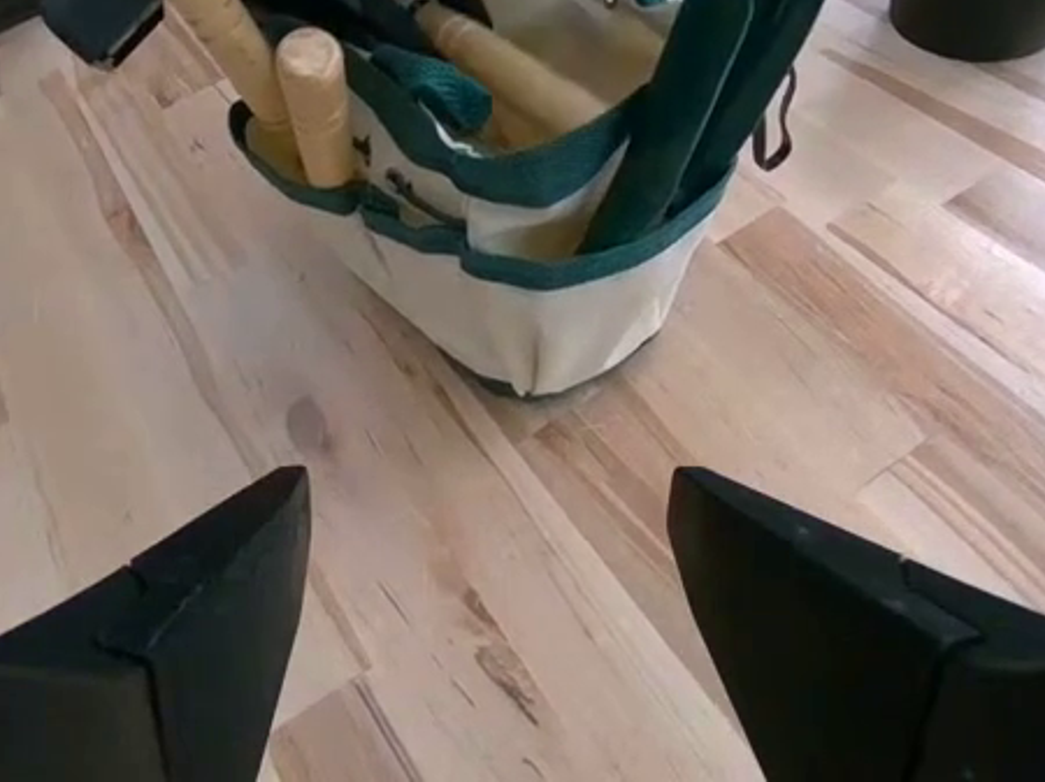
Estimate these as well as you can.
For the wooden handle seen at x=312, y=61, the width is 15 millimetres.
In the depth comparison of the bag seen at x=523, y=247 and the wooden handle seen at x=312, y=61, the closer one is the wooden handle.
